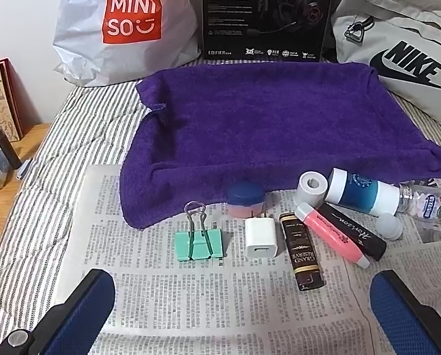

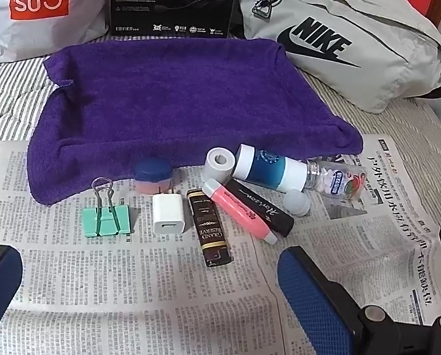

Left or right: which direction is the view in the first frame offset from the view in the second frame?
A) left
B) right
A)
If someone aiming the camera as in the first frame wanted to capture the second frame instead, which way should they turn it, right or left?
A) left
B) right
B)
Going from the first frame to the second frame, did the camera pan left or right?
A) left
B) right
B)
